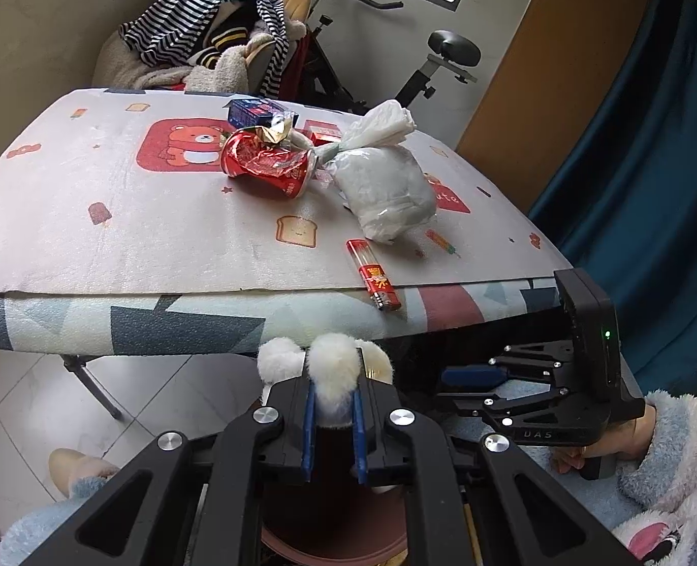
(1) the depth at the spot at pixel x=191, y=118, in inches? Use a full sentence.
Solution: In this image, the depth of the spot at pixel x=191, y=118 is roughly 16.1 inches.
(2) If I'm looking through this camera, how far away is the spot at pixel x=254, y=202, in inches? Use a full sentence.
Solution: The distance from the camera to the spot at pixel x=254, y=202 comes out to 12.2 inches.
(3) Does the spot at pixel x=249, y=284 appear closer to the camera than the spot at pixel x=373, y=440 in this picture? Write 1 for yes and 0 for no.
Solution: 0
